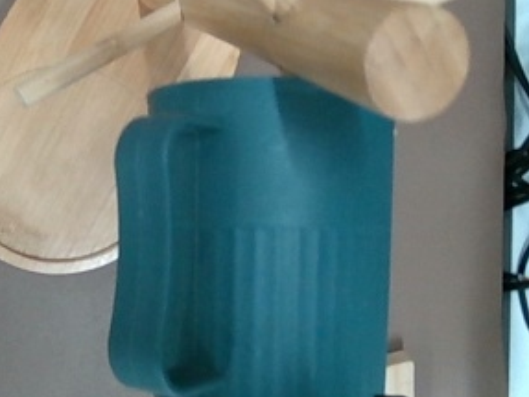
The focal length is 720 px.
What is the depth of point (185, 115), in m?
0.195
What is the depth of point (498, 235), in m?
0.528
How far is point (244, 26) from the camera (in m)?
0.218
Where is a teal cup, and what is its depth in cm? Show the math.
Pixel: (255, 181)
Edges: (120, 243), (389, 254)
Size in the image = √((389 − 120)² + (254 − 243)²) = 269 px
True size ≈ 8.0 cm
Depth = focal length × true size / size in the image = 720 × 8.0 / 269 = 21.4 cm
